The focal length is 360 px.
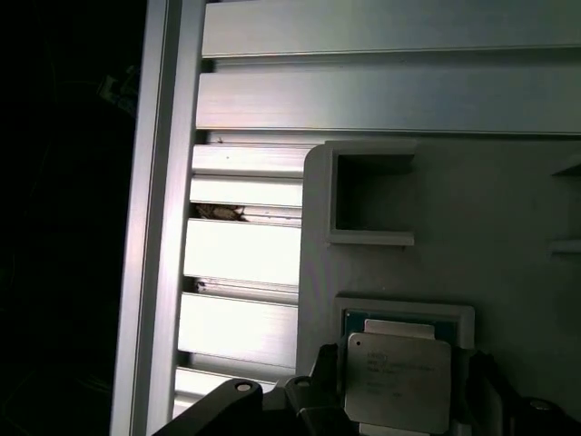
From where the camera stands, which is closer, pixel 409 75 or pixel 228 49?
pixel 409 75

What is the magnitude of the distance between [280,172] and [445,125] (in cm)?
8.0

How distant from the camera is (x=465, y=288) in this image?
15.2 centimetres

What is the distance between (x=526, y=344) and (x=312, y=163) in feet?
0.391

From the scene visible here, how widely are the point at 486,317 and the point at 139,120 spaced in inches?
7.67

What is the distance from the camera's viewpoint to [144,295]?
191 millimetres

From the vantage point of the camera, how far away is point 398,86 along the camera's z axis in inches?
6.72

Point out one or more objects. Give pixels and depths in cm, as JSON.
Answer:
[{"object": "grey tray", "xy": [508, 228], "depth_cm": 15.0}, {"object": "small square pocket", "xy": [372, 204], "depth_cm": 16.4}, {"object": "slatted aluminium table", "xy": [246, 250], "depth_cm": 18.3}, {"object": "cpu", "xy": [397, 368], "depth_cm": 12.0}]

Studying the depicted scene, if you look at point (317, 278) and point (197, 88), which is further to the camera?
point (197, 88)

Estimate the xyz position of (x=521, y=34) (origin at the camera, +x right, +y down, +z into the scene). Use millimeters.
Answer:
(103, -85, 158)

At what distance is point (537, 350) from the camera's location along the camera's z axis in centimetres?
14.5

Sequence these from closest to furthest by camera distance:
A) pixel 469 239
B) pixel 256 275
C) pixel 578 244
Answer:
pixel 578 244
pixel 469 239
pixel 256 275

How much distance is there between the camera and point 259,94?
0.614 ft

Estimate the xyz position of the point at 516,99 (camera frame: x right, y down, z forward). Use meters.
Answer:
(0.101, -0.056, 0.158)

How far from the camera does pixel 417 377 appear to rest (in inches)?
4.67

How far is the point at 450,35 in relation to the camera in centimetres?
16.5

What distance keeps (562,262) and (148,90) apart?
0.213 meters

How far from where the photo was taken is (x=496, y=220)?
0.151m
